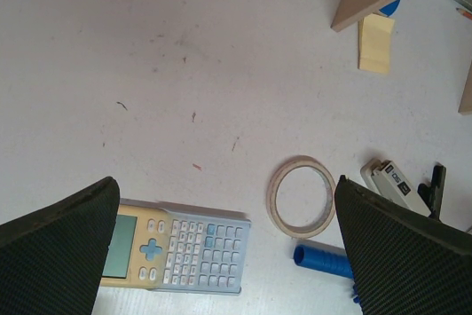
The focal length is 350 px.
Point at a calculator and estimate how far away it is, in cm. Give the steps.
Pixel: (163, 249)
Edge pixels: (171, 290), (180, 212)
Span in pixels = sqrt((180 - 171)^2 + (290 - 212)^2) = 79 px
Real span ≈ 7.8 cm
Depth = focal length * real span / span in pixels = 350 * 7.8 / 79 = 34.6 cm
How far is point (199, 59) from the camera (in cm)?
38.5
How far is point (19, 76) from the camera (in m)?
0.324
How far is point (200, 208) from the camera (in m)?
0.375
